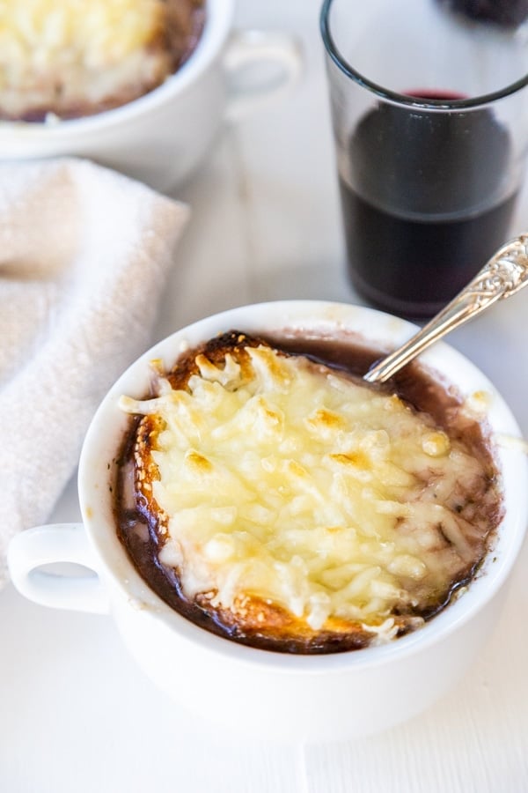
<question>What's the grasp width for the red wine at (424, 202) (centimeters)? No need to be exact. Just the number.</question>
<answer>7</answer>
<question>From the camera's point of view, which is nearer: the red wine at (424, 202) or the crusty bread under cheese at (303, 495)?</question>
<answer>crusty bread under cheese</answer>
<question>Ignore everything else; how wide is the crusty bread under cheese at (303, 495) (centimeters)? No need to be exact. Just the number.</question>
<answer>10</answer>
